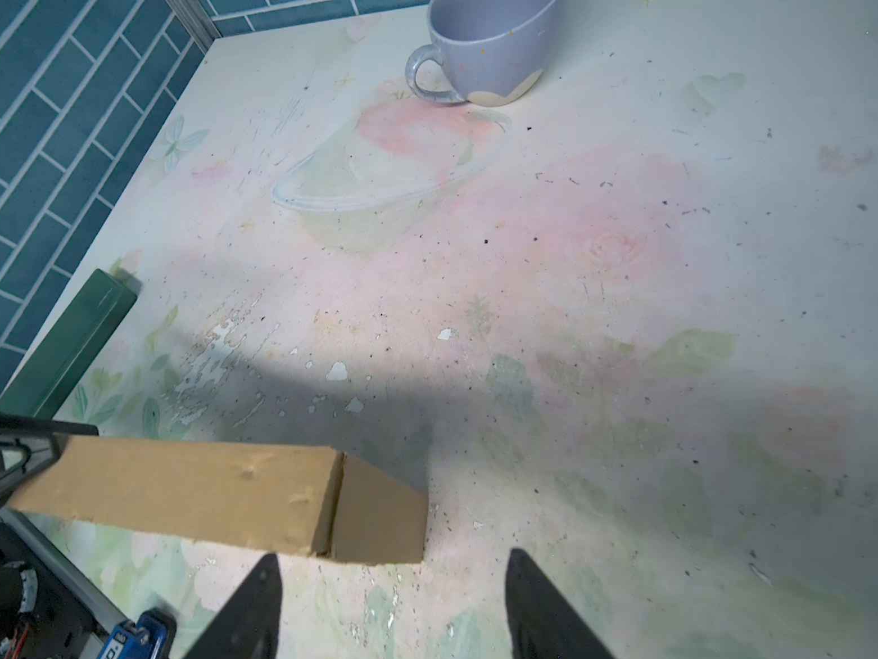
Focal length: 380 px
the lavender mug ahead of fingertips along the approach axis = 0.332 m
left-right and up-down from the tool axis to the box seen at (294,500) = Left by 0.036 m, then down by 0.032 m
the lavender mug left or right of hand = Right
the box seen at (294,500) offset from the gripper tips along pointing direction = 0.052 m
